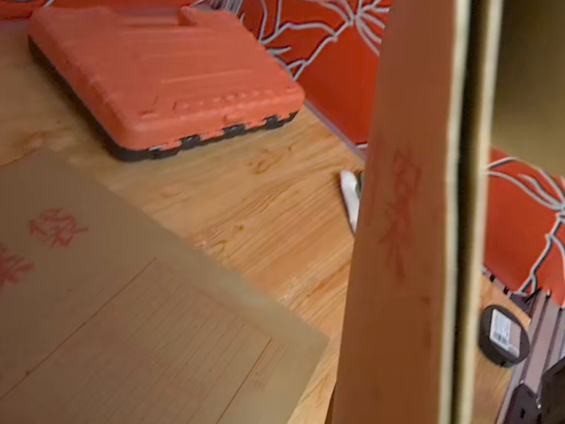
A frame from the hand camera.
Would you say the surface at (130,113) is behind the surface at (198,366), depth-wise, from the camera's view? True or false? true
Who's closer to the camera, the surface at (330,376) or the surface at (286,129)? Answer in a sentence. Comparing how far the surface at (330,376) and the surface at (286,129) are from the camera, the nearer is the surface at (330,376).
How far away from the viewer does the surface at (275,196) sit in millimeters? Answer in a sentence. The depth of the surface at (275,196) is 664 millimetres.
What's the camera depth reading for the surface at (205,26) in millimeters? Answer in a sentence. The scene depth at the surface at (205,26) is 738 millimetres.
